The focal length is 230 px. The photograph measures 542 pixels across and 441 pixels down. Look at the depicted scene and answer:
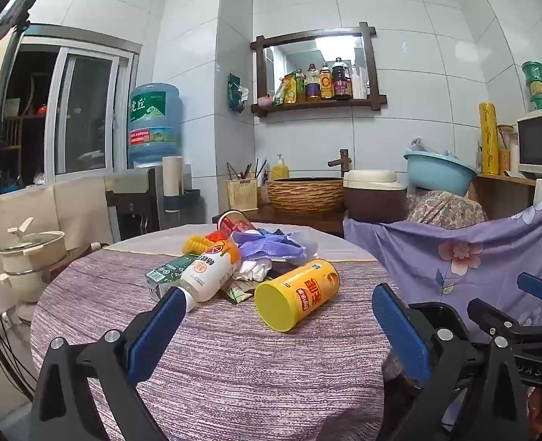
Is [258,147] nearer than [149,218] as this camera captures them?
No

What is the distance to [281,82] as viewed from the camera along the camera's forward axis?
1152mm

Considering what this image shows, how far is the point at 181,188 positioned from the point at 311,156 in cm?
72.5

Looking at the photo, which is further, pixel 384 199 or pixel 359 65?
pixel 359 65

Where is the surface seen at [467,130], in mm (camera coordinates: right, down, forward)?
(1078, -501, 861)

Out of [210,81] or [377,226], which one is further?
[210,81]

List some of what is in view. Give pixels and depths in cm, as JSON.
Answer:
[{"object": "round table", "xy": [222, 364], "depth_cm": 22.0}, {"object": "woven basin", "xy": [307, 194], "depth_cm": 88.3}, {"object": "rice cooker", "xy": [373, 200], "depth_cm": 73.4}, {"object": "green carton", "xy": [165, 276], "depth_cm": 33.7}, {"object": "red cup", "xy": [237, 225], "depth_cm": 56.6}, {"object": "blue tub", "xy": [441, 172], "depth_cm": 69.3}]

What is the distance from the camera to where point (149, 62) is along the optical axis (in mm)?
1036

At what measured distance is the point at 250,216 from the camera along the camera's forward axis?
1001mm

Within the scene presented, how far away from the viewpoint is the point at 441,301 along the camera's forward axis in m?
0.566

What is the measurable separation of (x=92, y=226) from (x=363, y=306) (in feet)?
3.822

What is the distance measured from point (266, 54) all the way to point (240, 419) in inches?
63.75

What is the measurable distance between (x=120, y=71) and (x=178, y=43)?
374 millimetres

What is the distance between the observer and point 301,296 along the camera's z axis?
0.891ft

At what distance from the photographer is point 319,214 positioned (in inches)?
35.98

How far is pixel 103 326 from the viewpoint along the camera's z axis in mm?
255

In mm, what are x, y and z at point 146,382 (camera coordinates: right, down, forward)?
(-136, 173, 177)

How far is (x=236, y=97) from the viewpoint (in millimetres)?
1062
